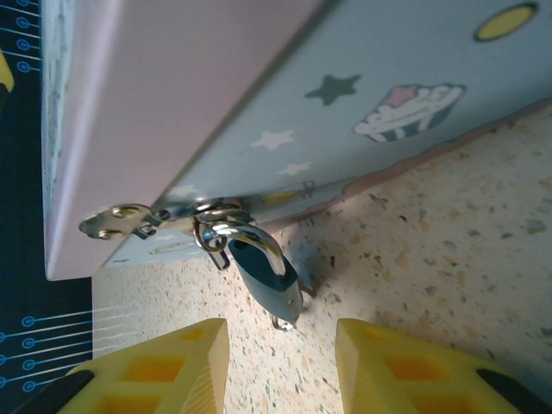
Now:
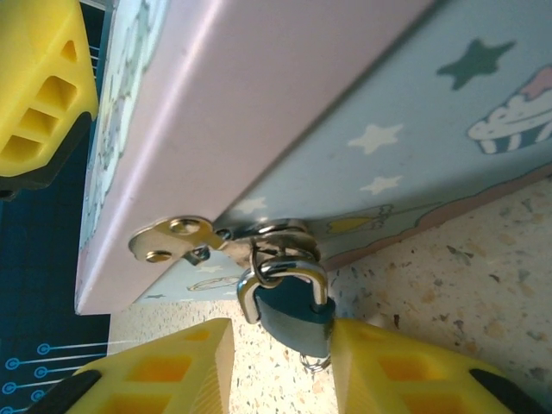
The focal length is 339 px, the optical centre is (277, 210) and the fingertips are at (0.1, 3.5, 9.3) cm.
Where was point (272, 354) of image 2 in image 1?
[237, 301]
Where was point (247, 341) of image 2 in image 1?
[216, 293]
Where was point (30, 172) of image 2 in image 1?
out of view
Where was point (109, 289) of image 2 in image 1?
[73, 260]
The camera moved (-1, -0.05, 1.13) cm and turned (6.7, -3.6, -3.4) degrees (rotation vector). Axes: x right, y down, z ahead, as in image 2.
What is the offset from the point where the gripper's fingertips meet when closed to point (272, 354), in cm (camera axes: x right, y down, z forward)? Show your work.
Match in image 1: (237, 301)
Lens distortion: small
Corrected for the turn = (237, 301) rotated by (-6.7, 3.6, 3.4) degrees = (251, 342)
Shift in x = 251 - 272 = -21 px
Pixels from centre = 251 - 277 = -26 px
Depth = (focal length * move right - pixels from centre * move ahead) / shift = (339 * (-1) - (-26) * 1.13) / (-21) = (-339 - (-29.38)) / (-21) = -309.62 / (-21) = 14.7 cm
Right of the camera = (x - centre x) * depth / focal length = (272 - 277) * 14.7 / 339 = -0.2 cm
Down from the camera = (y - centre y) * depth / focal length = (354 - 210) * 14.7 / 339 = 6.2 cm
Offset = (right, down, depth) - fingertips = (-0.2, 6.2, 14.7) - (0.1, 3.5, 9.3) = (-0.3, 2.7, 5.4) cm
If I closed now, would that point be between the fingertips? no
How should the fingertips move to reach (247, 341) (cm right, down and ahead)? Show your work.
Match in image 1: (216, 293)
Lens distortion: small
Corrected for the turn = (216, 293) rotated by (-6.7, 3.6, 3.4) degrees = (230, 332)
Shift in x = 230 - 247 = -17 px
Pixels from centre = 230 - 277 = -47 px
Depth = (focal length * move right - pixels from centre * move ahead) / shift = (339 * (-1) - (-47) * 1.13) / (-17) = (-339 - (-53.11)) / (-17) = -285.89 / (-17) = 16.8 cm
Right of the camera = (x - centre x) * depth / focal length = (247 - 277) * 16.8 / 339 = -1.5 cm
Down from the camera = (y - centre y) * depth / focal length = (341 - 210) * 16.8 / 339 = 6.5 cm
Offset = (right, down, depth) - fingertips = (-1.5, 6.5, 16.8) - (0.1, 3.5, 9.3) = (-1.6, 3.0, 7.5) cm
If I closed now, would that point be between the fingertips? no
